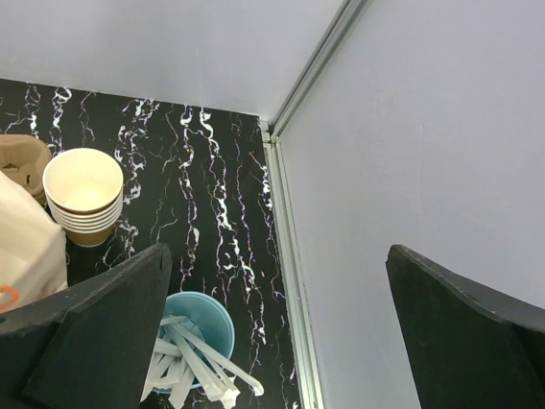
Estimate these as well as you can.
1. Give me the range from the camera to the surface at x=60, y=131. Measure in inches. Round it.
Roughly 25 inches
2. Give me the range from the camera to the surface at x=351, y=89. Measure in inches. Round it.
Roughly 24 inches
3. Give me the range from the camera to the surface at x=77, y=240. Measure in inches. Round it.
Roughly 21 inches
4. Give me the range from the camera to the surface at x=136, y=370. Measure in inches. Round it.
Roughly 5 inches
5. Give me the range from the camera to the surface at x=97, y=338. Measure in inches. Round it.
Roughly 4 inches
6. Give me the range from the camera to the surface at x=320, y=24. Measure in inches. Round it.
Roughly 25 inches
